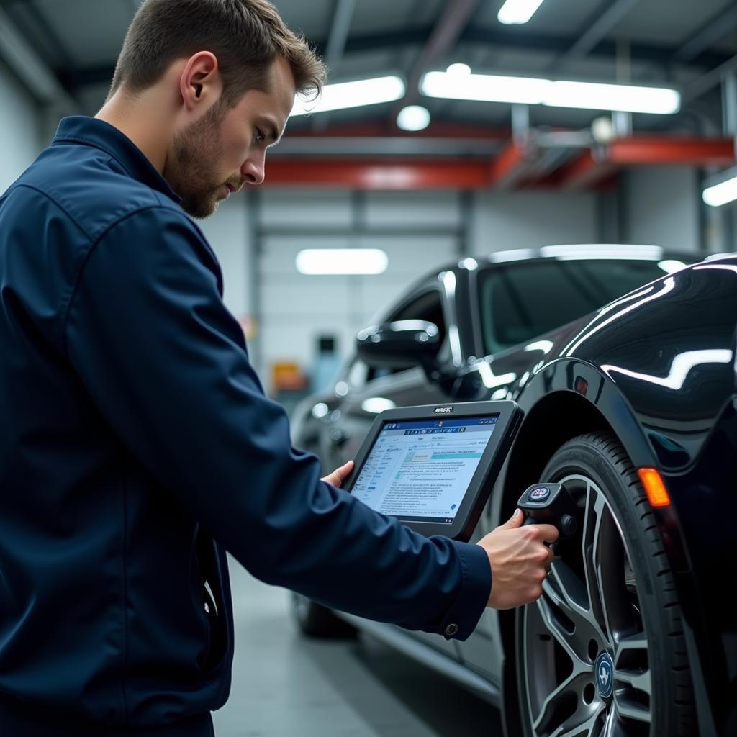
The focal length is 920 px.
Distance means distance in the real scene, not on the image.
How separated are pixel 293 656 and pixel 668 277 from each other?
2589 mm

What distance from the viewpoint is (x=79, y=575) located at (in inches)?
41.3

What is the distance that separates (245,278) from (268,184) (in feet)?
4.90

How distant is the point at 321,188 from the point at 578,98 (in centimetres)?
574

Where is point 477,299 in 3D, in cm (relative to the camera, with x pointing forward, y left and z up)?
(278, -33, 21)

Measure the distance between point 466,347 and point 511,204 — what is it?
40.5 ft

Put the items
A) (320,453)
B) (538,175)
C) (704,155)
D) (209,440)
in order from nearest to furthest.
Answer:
(209,440), (320,453), (704,155), (538,175)

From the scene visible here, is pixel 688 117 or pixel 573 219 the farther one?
pixel 573 219

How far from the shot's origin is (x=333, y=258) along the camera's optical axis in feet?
46.6

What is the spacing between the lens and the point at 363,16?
9.98m

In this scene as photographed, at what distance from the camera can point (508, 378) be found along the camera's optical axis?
2041 mm

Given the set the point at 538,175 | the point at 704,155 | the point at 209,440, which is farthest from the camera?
the point at 538,175

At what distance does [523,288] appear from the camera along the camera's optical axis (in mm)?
2818

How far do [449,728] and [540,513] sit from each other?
4.72 feet

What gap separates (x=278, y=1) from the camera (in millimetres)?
8844

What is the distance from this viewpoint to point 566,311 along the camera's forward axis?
108 inches

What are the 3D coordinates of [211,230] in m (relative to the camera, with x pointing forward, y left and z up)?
(13.91, 2.36, 2.08)

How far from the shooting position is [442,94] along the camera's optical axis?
27.8ft

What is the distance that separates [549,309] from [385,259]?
455 inches

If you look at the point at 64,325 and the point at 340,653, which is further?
the point at 340,653

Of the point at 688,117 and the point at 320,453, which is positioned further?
the point at 688,117

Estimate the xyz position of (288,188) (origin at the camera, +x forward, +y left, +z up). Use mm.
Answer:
(13961, 1206, 2722)

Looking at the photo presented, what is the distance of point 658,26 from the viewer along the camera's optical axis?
32.9 feet
